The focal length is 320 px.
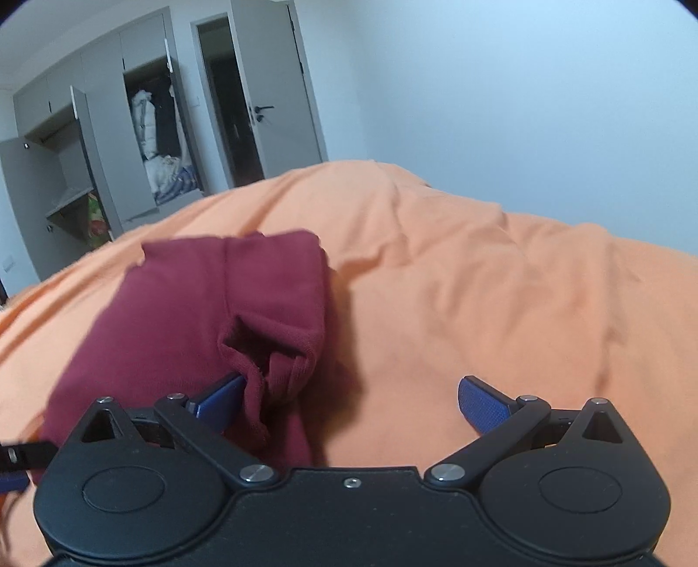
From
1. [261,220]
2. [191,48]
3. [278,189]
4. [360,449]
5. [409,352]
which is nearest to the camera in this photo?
[360,449]

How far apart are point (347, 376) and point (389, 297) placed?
0.260 feet

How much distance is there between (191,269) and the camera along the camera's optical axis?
208 millimetres

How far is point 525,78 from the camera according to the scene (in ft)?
3.424

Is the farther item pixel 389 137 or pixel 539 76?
pixel 389 137

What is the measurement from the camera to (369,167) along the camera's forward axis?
675mm

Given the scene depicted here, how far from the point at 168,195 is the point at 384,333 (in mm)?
2962

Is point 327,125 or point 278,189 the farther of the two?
point 327,125

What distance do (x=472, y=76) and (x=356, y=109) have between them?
1627 millimetres

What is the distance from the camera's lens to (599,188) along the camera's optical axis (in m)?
0.974

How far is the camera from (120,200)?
7.589 feet

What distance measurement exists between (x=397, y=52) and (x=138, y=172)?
2334 millimetres

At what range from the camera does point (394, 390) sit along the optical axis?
170mm

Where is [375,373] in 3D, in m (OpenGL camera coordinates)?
(0.015, -0.042, -0.183)

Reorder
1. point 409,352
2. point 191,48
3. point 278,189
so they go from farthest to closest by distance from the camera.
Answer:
point 191,48, point 278,189, point 409,352

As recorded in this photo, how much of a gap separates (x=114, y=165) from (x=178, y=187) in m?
0.685

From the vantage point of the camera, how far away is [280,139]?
7.451 feet

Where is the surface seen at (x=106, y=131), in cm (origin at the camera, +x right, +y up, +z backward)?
(-216.9, 150.2, -198.3)

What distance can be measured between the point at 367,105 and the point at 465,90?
1.302 meters

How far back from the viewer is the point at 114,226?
7.295 ft

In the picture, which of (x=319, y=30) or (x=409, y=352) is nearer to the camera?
(x=409, y=352)

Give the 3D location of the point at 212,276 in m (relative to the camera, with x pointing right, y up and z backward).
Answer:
(-0.091, 0.016, -0.200)

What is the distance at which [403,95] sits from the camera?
6.425 feet
